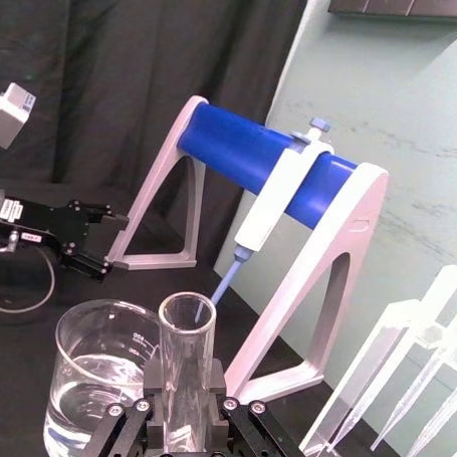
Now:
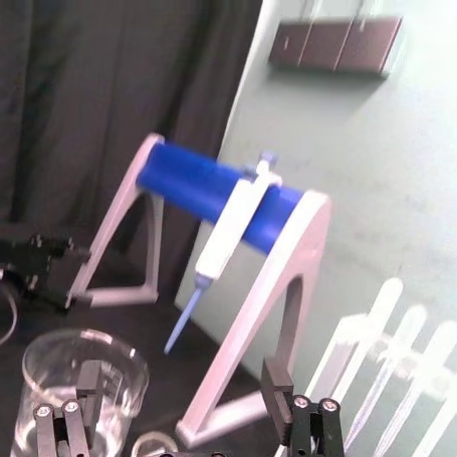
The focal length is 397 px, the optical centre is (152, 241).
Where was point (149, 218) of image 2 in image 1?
[190, 182]
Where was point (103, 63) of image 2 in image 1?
[147, 16]
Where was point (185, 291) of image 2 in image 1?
[225, 258]
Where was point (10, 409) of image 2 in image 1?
[47, 371]
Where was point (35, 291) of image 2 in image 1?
[72, 257]
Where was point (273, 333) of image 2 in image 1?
[314, 304]
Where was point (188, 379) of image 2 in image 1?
[222, 348]
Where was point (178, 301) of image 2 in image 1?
[217, 268]
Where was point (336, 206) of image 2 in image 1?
[394, 176]
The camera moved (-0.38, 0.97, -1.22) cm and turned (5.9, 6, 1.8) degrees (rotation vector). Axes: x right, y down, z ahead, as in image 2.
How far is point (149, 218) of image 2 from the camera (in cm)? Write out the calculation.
In image 1: (190, 182)
Lens distortion: small
Without the rotation = (190, 182) rotated by (-5.9, -6, -1.8) degrees = (147, 223)
Parallax in y = 223 − 218 = 5 px, too small to triangulate
Depth ≈ 64.1 cm
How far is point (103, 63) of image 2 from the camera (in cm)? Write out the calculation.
In image 1: (147, 16)
Lens distortion: small
Without the rotation = (147, 16) rotated by (-5.9, -6, -1.8) degrees = (100, 67)
Parallax in y = 67 − 63 = 4 px, too small to triangulate
Depth ≈ 84.2 cm
